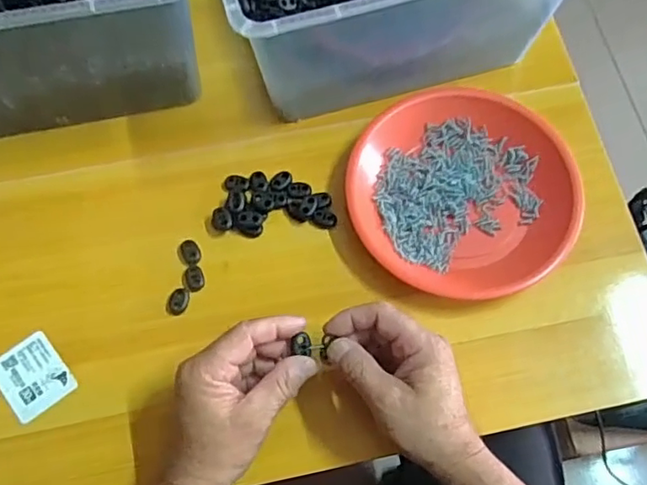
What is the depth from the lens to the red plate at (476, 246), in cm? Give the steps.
Opposite edges: (345, 196), (584, 196)
Physical span parallel to the image plane ~ 20.3 cm
Apparent span = 584 - 345 = 239 px
Focal length ~ 580 px
Depth = focal length * physical span / apparent span = 580 * 20.3 / 239 = 49.3 cm
